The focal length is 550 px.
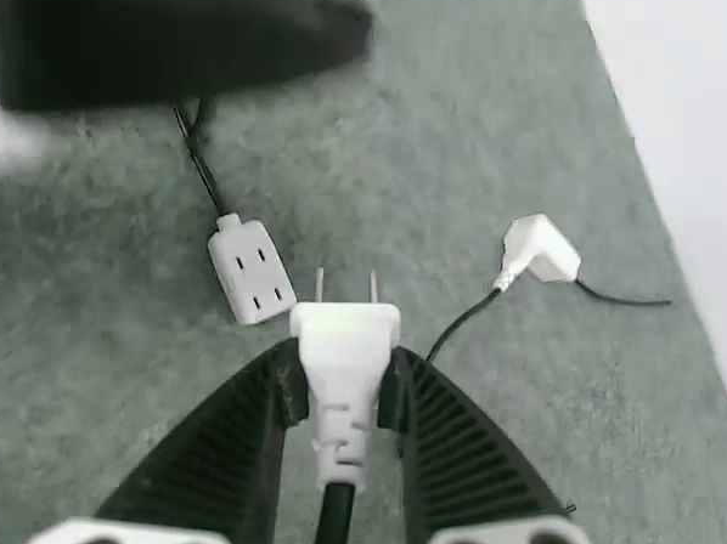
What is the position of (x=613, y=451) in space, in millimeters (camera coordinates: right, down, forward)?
(181, 130, 392)

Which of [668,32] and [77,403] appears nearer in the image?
[77,403]

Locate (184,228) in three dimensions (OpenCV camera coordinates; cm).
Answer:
(-9.2, -2.2, 28.7)

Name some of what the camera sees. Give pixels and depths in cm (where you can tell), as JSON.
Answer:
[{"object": "white two-prong plug", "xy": [343, 329]}, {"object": "white outlet socket", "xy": [254, 273], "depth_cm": 27.9}]

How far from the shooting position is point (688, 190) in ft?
1.398

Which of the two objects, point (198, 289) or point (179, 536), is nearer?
point (179, 536)

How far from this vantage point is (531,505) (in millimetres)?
83

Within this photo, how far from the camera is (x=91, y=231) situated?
10.59 inches

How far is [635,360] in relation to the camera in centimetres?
41.3

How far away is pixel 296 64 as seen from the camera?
94 mm

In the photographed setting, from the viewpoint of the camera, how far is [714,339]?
1.464 ft

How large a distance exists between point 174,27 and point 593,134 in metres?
0.413

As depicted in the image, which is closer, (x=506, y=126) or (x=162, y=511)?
(x=162, y=511)

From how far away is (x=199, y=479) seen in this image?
0.288 ft

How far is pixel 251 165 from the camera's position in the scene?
1.006ft

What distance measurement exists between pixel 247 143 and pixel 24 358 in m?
0.151

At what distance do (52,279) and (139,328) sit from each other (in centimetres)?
4.3

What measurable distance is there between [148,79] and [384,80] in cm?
29.2
